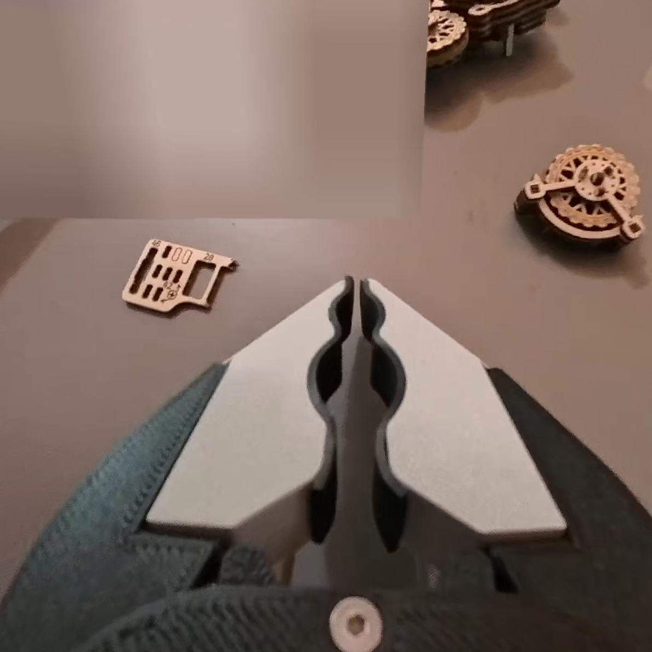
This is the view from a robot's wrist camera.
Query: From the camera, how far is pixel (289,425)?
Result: Roughly 8.1 cm.
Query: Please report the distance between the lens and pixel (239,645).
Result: Roughly 5.0 cm.
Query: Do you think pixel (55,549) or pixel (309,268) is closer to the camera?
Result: Pixel (55,549).
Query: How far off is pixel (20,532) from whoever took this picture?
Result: Roughly 15.7 cm.
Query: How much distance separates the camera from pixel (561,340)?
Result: Roughly 15.3 cm.
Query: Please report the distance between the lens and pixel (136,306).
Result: Roughly 18.1 cm.
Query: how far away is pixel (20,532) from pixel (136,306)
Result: Roughly 8.5 cm.
